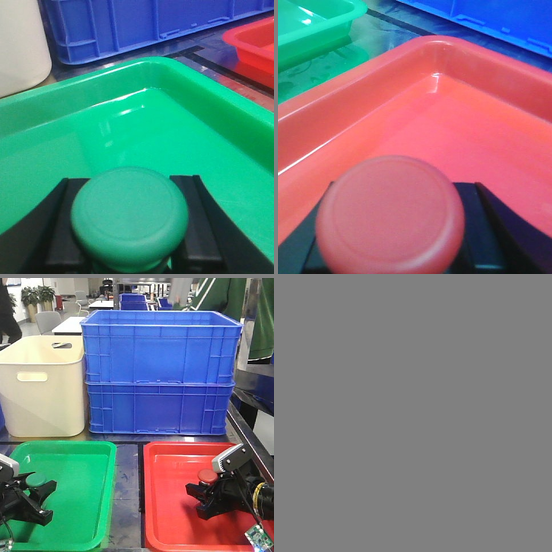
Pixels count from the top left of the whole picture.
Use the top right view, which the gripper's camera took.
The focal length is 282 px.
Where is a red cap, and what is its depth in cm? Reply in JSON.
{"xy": [390, 214], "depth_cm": 6.8}
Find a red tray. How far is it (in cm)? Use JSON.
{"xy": [481, 130], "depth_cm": 21.7}
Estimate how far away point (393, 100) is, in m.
0.236
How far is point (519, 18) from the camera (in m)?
0.306
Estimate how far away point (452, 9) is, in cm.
34.3
